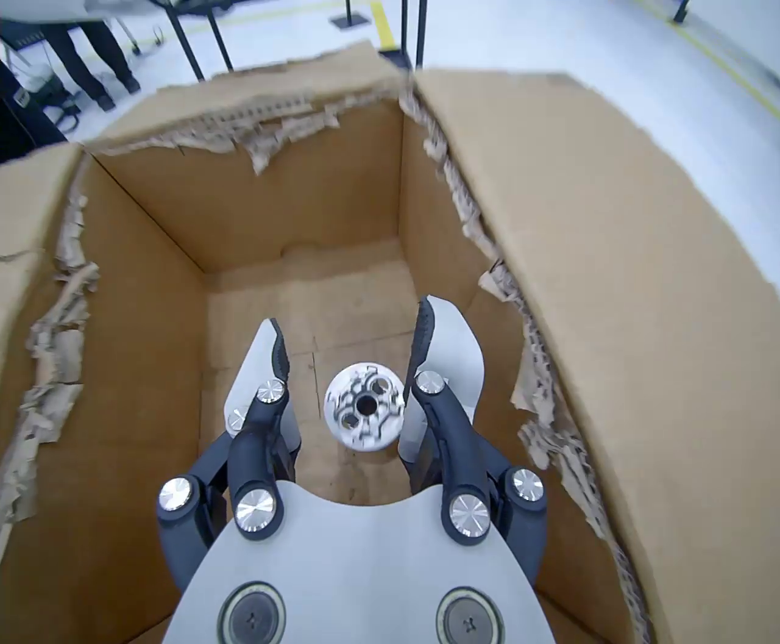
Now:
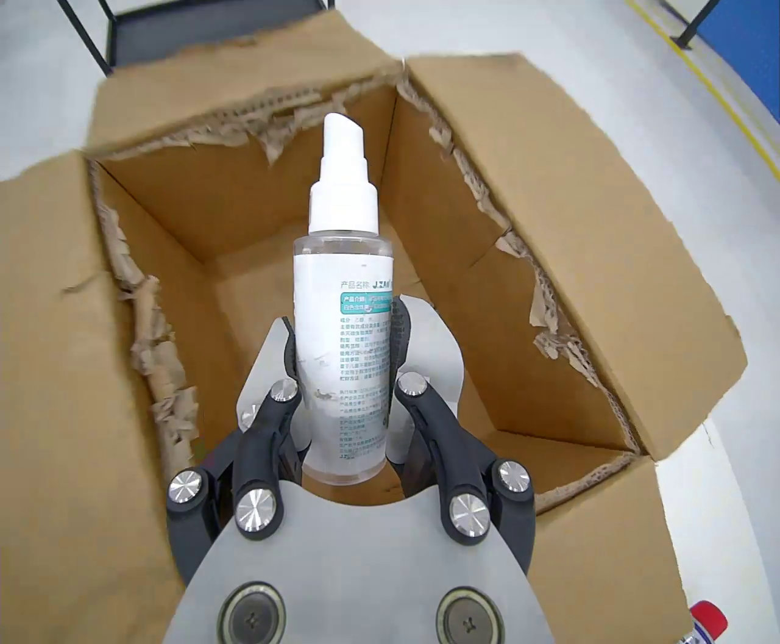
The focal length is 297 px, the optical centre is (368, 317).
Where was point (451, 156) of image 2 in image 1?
[442, 170]
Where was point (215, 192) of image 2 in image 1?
[210, 200]
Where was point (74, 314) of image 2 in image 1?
out of view
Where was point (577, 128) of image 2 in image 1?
[628, 147]
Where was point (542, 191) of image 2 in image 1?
[556, 215]
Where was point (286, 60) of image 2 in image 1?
[297, 77]
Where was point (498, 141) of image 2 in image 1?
[504, 153]
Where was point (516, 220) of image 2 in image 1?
[507, 250]
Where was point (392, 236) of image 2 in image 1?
[404, 272]
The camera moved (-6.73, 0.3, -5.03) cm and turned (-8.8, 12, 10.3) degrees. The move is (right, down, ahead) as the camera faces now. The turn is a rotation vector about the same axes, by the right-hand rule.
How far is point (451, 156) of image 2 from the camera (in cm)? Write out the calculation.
In image 1: (442, 170)
Lens distortion: small
With the camera's turn undone = (442, 170) rotated by (8.8, -12, -10.3) degrees = (349, 106)
Disparity in x = 349 - 451 = -102 px
Pixels from centre = 349 - 368 = -19 px
Depth = (focal length * move right - pixels from centre * move ahead) / disparity = (297 * (-6.73) - (-19) * (-5.03)) / (-102) = (-1998.81 - 95.57) / (-102) = -2094.38 / (-102) = 20.5 cm
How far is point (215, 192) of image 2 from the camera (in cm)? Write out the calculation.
In image 1: (210, 200)
Lens distortion: small
With the camera's turn undone = (210, 200) rotated by (8.8, -12, -10.3) degrees = (72, 163)
Disparity in x = 72 - 215 = -143 px
Pixels from centre = 72 - 368 = -296 px
Depth = (focal length * move right - pixels from centre * move ahead) / disparity = (297 * (-6.73) - (-296) * (-5.03)) / (-143) = (-1998.81 - 1488.88) / (-143) = -3487.69 / (-143) = 24.4 cm
